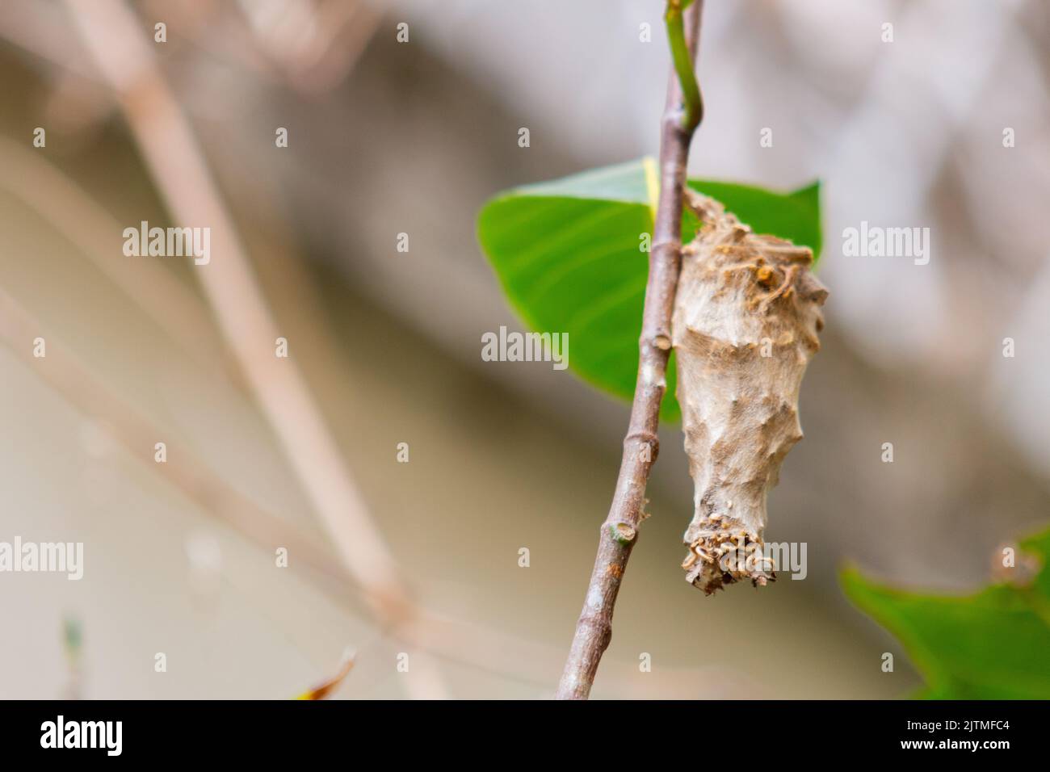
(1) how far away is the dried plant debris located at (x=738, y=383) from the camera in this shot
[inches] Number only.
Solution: 4.8
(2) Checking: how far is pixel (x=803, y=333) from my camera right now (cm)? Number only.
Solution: 12.5
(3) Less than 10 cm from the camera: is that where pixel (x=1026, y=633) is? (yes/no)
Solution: No
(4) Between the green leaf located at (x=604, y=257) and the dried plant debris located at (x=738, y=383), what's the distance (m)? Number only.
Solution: 0.049
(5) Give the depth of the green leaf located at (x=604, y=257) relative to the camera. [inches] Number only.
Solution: 6.5
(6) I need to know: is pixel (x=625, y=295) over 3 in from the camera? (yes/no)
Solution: Yes
